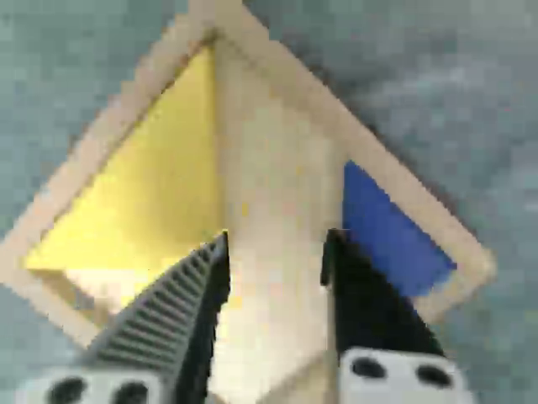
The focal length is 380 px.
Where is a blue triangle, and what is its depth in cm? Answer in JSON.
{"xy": [387, 236], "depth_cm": 12.2}
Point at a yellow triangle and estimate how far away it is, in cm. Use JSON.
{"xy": [151, 177], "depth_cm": 12.3}
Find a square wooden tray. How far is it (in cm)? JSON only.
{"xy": [277, 84], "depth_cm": 11.3}
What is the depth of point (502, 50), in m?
0.107
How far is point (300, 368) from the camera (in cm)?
15.0
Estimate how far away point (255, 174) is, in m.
0.126
